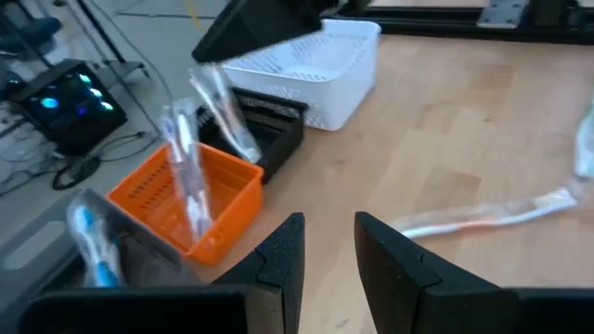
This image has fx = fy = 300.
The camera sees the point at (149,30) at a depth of 355 centimeters.
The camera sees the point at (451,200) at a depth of 30 centimeters.
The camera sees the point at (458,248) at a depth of 26 centimeters.
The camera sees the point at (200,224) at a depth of 30 centimeters.
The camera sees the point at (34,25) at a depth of 238 centimeters.
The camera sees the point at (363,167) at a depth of 35 centimeters.
